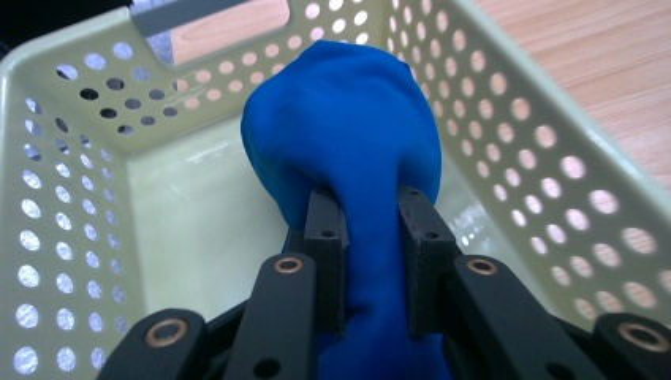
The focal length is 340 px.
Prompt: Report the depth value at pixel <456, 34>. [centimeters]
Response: approx. 15.7 centimeters

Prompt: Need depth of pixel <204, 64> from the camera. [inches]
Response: approx. 7.9 inches

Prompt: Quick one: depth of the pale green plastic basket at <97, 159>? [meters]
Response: approx. 0.198 meters

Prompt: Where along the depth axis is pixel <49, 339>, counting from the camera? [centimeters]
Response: approx. 12.4 centimeters

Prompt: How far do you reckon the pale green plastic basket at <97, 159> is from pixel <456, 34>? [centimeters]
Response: approx. 20.5 centimeters

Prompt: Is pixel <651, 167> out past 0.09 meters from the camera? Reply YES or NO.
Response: YES

